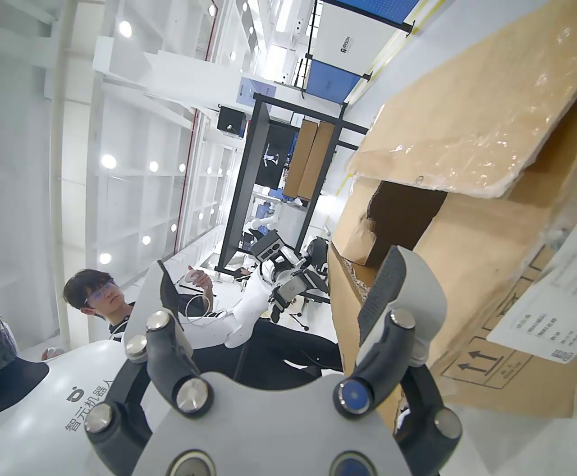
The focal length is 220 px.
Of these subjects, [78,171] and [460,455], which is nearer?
[460,455]

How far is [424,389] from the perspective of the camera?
0.073m

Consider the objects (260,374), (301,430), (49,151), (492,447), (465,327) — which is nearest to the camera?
(301,430)

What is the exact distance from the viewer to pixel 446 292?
13.3cm

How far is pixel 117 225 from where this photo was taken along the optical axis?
12.704 feet

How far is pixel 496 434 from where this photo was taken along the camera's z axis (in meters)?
0.194

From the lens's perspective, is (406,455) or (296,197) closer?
(406,455)

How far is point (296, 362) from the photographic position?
922 mm

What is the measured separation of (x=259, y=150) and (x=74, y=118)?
12.520ft

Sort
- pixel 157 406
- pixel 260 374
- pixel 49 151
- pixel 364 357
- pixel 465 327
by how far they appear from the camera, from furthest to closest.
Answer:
1. pixel 49 151
2. pixel 260 374
3. pixel 157 406
4. pixel 465 327
5. pixel 364 357

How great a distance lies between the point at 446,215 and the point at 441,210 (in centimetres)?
1.0

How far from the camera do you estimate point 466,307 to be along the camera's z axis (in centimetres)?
11.4

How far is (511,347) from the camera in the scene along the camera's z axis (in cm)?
12.1

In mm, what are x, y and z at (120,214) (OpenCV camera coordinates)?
(-3025, -371, 3887)

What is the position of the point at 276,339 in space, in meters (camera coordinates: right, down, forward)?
(-0.041, 0.437, 0.912)

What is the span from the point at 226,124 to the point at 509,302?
4130 mm

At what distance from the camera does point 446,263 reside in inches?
5.56

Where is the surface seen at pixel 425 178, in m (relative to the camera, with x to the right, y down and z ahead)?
(0.094, -0.038, 0.144)

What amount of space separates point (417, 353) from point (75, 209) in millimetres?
4503

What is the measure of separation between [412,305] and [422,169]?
0.116m

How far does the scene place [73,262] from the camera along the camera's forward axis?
330.2cm

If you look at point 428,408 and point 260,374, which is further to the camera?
point 260,374

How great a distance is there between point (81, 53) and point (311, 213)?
4.454 meters
